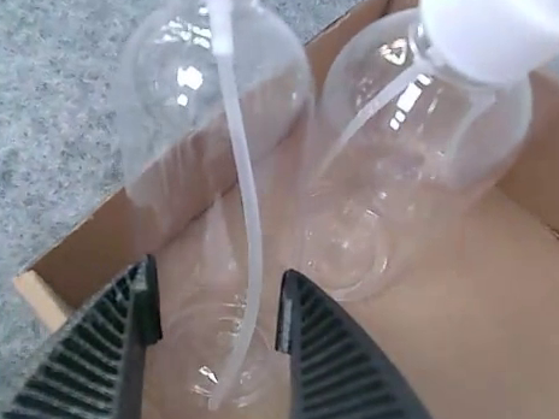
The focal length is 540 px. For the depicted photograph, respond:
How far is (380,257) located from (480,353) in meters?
0.045

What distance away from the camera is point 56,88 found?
19.3 cm

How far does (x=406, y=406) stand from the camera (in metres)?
0.089

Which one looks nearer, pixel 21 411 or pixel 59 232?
pixel 21 411

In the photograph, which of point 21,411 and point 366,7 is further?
point 366,7

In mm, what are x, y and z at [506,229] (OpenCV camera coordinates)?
(83, 7, 206)

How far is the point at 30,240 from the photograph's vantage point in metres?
0.169

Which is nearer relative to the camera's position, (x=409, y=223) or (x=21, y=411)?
(x=21, y=411)

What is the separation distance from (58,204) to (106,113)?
3.8 cm

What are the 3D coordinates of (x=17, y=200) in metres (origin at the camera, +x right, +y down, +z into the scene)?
(-0.086, -0.003, 0.174)

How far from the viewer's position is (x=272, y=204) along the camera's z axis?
18.8 cm

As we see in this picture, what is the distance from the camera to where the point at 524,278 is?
7.87 inches

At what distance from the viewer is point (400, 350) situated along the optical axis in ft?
0.594

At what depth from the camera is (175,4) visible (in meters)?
0.219

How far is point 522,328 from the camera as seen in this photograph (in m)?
0.193

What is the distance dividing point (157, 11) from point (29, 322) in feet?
0.424

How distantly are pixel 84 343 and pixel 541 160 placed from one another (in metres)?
0.160
